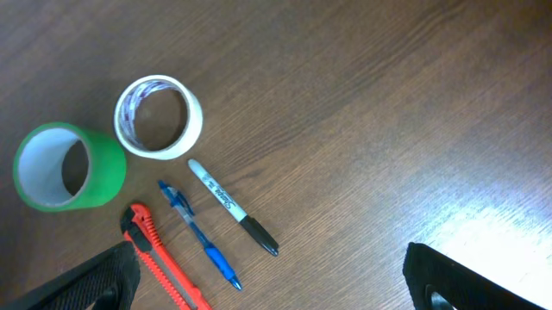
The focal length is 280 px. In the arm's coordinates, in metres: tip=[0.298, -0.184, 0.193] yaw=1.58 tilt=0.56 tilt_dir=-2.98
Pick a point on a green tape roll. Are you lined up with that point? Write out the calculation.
Green tape roll: pixel (45, 146)
Where the gripper would land: (292, 211)
Offset right in the image ≈ -0.262 m
Offset up in the image ≈ 0.064 m
Image right, in the arm's axes = (cos(yaw), sin(yaw)) = (cos(1.58), sin(1.58)) = (-0.009, 1.000)
Image up, in the arm's axes = (-sin(yaw), cos(yaw)) = (-1.000, -0.009)
Move = offset right × image right + offset up × image up = -0.262 × (-0.009, 1.000) + 0.064 × (-1.000, -0.009) = (-0.062, -0.263) m
Target = tip + move = (0.298, -0.184) + (-0.062, -0.263) = (0.236, -0.447) m
Length of the move = √((-0.062)² + (-0.263)²) = 0.270 m
Lined up (within 0.02 m)? 0.270 ≥ 0.02, so no
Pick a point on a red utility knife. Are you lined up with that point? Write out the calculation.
Red utility knife: pixel (139, 231)
Where the gripper would land: (292, 211)
Offset right in the image ≈ -0.164 m
Offset up in the image ≈ -0.024 m
Image right, in the arm's axes = (cos(yaw), sin(yaw)) = (cos(1.58), sin(1.58)) = (-0.009, 1.000)
Image up, in the arm's axes = (-sin(yaw), cos(yaw)) = (-1.000, -0.009)
Move = offset right × image right + offset up × image up = -0.164 × (-0.009, 1.000) + (-0.024) × (-1.000, -0.009) = (0.025, -0.164) m
Target = tip + move = (0.298, -0.184) + (0.025, -0.164) = (0.323, -0.348) m
Length of the move = √(0.025² + (-0.164)²) = 0.166 m
Lined up (within 0.02 m)? 0.166 ≥ 0.02, so no
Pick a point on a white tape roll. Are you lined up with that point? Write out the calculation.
White tape roll: pixel (152, 83)
Where the gripper would land: (292, 211)
Offset right in the image ≈ -0.154 m
Offset up in the image ≈ 0.137 m
Image right, in the arm's axes = (cos(yaw), sin(yaw)) = (cos(1.58), sin(1.58)) = (-0.009, 1.000)
Image up, in the arm's axes = (-sin(yaw), cos(yaw)) = (-1.000, -0.009)
Move = offset right × image right + offset up × image up = -0.154 × (-0.009, 1.000) + 0.137 × (-1.000, -0.009) = (-0.136, -0.155) m
Target = tip + move = (0.298, -0.184) + (-0.136, -0.155) = (0.162, -0.339) m
Length of the move = √((-0.136)² + (-0.155)²) = 0.206 m
Lined up (within 0.02 m)? 0.206 ≥ 0.02, so no
